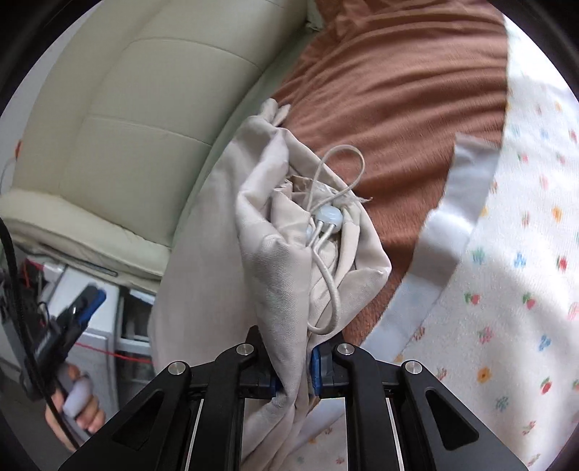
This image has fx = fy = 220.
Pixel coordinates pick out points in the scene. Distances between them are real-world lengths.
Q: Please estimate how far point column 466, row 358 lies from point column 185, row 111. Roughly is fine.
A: Approximately 60 cm.
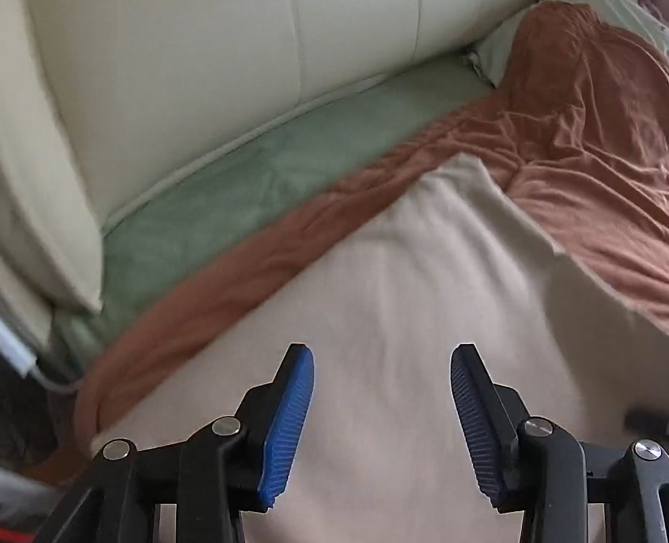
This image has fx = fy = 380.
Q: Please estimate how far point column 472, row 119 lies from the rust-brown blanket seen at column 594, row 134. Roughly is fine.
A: Approximately 21 cm.
